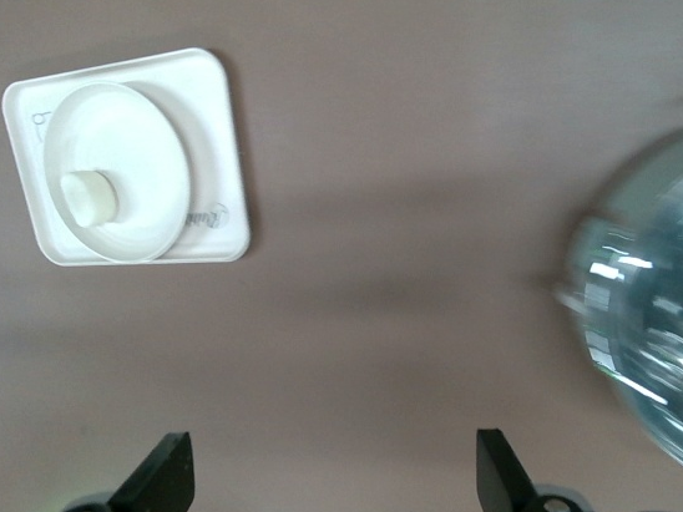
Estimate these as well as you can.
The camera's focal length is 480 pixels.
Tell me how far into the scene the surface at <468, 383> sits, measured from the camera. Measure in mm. 481
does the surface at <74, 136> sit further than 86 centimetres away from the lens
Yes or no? No.
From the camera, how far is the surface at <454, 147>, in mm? 431
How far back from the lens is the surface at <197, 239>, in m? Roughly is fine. 0.55
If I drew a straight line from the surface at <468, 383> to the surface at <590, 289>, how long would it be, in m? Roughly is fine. 0.19
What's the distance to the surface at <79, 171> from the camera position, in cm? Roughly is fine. 58
